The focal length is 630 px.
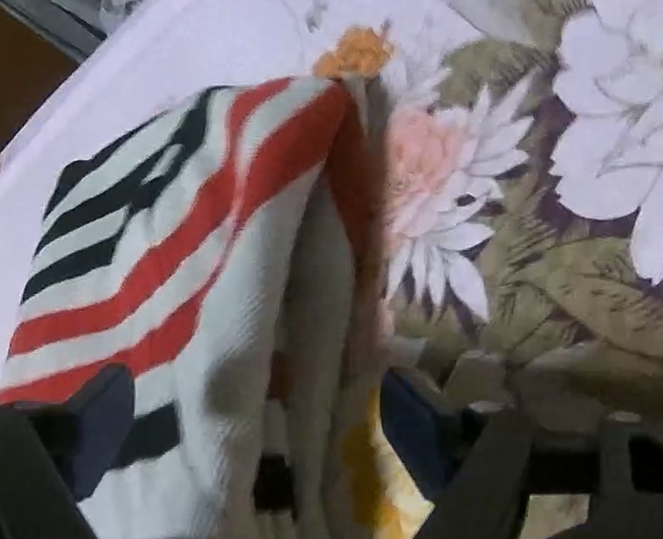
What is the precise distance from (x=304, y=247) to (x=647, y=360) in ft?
0.393

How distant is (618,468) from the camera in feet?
0.259

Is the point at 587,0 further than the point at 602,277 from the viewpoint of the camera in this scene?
Yes

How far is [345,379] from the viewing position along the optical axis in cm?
20.7

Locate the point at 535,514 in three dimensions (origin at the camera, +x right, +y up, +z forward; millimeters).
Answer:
(51, -60, 142)

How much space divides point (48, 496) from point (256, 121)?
0.585 ft

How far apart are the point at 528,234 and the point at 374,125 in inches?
3.57

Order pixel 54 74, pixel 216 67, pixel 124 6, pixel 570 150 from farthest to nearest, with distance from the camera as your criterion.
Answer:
pixel 54 74
pixel 124 6
pixel 216 67
pixel 570 150

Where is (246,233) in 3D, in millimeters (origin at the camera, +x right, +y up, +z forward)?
(-27, 11, 199)

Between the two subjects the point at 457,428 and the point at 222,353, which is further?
the point at 222,353

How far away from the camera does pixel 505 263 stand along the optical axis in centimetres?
17.9

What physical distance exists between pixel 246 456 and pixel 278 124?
0.378ft

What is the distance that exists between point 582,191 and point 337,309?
8.8cm

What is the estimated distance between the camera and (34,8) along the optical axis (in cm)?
181.1

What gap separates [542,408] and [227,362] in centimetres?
8.9

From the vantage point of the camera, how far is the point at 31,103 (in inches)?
91.65

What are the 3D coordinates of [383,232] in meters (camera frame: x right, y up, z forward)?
(0.018, 0.013, 0.220)

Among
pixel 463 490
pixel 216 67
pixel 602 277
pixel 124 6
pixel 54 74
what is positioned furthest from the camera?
pixel 54 74

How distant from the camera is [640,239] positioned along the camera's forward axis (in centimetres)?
14.9

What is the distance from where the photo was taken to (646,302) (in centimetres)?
14.3

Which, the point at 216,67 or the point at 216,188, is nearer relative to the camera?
the point at 216,188

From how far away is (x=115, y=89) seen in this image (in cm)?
49.6

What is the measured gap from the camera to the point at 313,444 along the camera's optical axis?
0.193 metres
